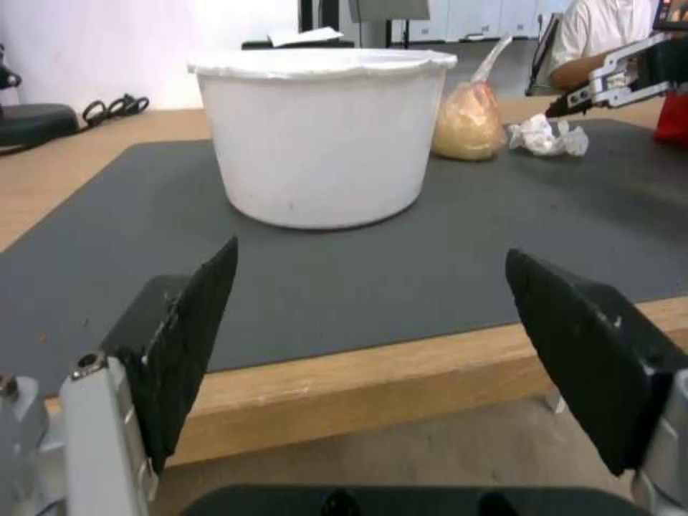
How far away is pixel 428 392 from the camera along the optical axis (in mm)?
164

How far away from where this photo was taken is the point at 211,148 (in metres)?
0.456

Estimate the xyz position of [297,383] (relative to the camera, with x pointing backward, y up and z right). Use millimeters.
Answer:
(-156, -43, -20)

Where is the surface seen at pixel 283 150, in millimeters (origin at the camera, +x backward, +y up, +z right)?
(-239, 55, -40)

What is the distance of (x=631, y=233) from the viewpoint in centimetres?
25.9

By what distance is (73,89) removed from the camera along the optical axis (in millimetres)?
693

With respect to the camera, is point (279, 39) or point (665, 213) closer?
point (665, 213)

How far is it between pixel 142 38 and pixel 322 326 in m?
0.724

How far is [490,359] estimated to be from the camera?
166 millimetres

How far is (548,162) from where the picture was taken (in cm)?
39.9

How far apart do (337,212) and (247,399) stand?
5.44 inches

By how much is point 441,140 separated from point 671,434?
1.177 ft

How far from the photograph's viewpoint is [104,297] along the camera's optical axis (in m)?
0.201

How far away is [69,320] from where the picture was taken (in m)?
0.185

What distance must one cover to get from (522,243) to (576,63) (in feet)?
6.452

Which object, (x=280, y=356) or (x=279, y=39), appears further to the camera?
(x=279, y=39)

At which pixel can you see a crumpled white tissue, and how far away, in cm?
(548, 136), 41.0 cm

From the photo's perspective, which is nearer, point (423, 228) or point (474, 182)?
point (423, 228)
